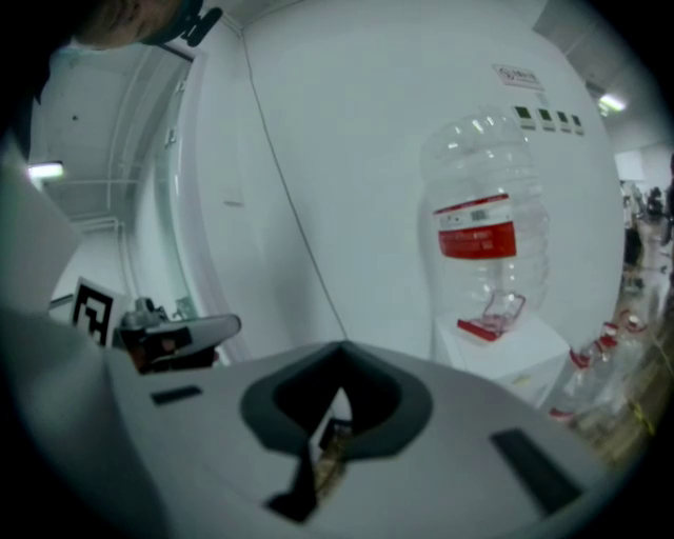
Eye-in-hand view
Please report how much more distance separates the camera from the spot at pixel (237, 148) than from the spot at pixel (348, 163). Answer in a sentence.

It's 4.3 inches deeper.

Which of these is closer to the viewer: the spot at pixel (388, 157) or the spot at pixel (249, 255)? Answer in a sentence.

The spot at pixel (388, 157) is closer.

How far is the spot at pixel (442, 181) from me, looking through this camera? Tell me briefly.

About 10.0 inches from the camera.

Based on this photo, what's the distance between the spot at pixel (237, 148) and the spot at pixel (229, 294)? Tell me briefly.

About 25.3 inches apart.

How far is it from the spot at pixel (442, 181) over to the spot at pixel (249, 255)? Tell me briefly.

Estimated: 26.0 inches.

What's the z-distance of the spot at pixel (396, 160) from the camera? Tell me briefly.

15.9 inches, roughly.

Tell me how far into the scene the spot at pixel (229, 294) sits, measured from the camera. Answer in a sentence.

The depth is 18.9 inches.

